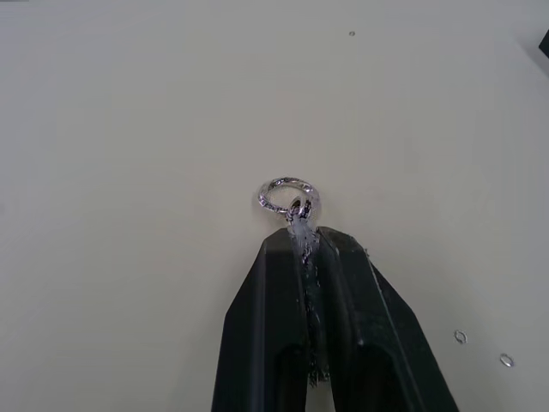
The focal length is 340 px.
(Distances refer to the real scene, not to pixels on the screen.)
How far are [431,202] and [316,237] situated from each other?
0.049m

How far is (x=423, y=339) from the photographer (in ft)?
0.199

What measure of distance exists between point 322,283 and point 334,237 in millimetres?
12

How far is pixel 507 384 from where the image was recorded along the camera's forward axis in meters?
0.083

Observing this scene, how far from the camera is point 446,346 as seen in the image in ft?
0.289

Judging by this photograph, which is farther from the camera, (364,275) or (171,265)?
(171,265)

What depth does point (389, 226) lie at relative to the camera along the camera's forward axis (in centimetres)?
11.0

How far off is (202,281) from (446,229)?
3.12 inches

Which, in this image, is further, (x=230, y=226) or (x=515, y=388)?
(x=230, y=226)

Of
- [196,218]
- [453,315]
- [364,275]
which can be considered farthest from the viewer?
[196,218]

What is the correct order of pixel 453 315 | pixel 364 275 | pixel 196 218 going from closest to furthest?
1. pixel 364 275
2. pixel 453 315
3. pixel 196 218

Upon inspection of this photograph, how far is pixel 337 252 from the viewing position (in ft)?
0.245

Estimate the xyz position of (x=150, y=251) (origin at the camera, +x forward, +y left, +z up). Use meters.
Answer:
(0.107, 0.039, -0.014)

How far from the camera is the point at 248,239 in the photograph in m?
0.108

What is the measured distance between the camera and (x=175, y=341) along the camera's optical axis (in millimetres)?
90

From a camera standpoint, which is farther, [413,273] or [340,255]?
[413,273]

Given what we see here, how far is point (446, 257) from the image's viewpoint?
0.104 metres

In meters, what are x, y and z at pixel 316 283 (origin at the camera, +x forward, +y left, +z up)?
(0.083, -0.010, -0.019)

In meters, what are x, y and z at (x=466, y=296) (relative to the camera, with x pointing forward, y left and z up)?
(0.096, -0.055, -0.026)

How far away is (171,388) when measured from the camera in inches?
3.27

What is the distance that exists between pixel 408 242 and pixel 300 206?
36 millimetres
